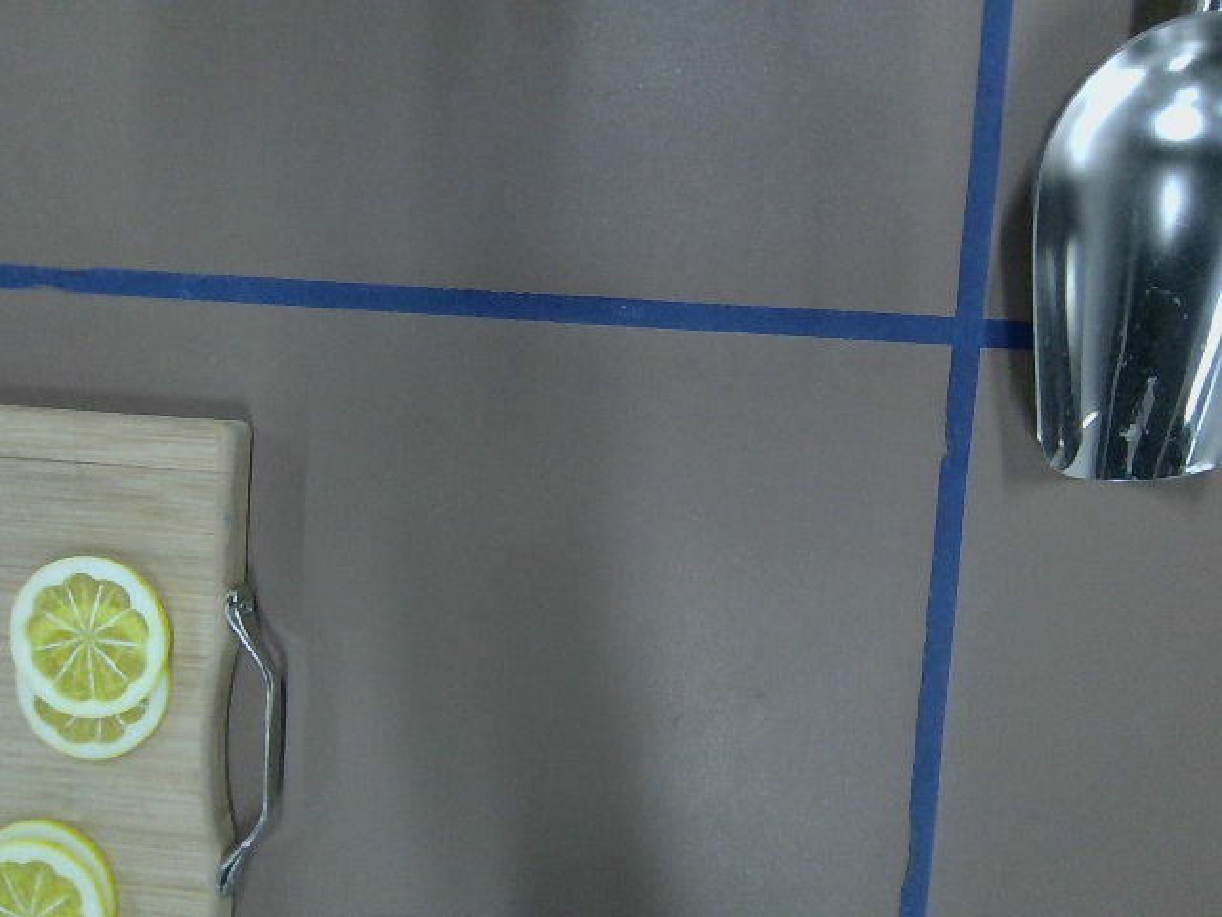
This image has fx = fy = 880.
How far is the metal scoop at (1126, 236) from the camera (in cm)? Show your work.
Real size ≈ 14.3 cm
Edges: (1126, 42), (1126, 480)
Size in the image = 480 - 42 = 438 px
Depth = focal length * real size / size in the image = 880 * 14.3 / 438 = 28.7 cm
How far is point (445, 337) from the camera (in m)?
0.329
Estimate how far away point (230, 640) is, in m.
0.328
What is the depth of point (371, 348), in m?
0.331
